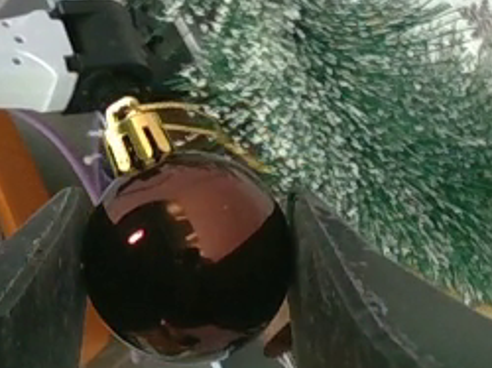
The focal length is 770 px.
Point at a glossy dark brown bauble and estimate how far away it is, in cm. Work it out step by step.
Pixel: (187, 256)
Edge pixels: (99, 312), (275, 203)
Size in pixels = √((275 - 99)² + (312 - 203)²) = 207 px
Physical size ≈ 3.6 cm
Distance from the camera = focal length · physical size / size in pixels = 770 · 3.6 / 207 = 13.4 cm
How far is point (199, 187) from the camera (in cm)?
13.1
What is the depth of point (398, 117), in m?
0.223
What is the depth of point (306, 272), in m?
0.102
